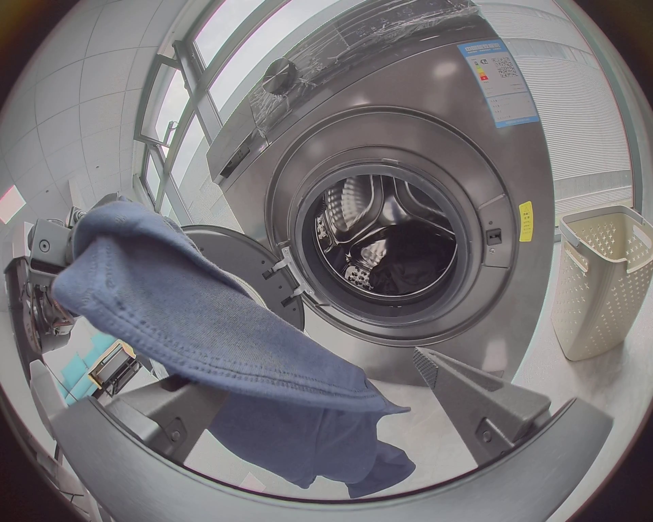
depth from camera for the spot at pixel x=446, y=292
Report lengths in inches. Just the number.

10.3

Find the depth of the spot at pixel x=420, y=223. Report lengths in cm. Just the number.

48.2

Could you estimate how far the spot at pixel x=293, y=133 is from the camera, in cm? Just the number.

23.5

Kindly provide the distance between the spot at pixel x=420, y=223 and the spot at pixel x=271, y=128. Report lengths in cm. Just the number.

45.3

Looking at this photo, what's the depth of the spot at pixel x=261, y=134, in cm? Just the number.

25.1

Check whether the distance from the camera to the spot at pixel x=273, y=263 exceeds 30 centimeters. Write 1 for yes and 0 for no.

1

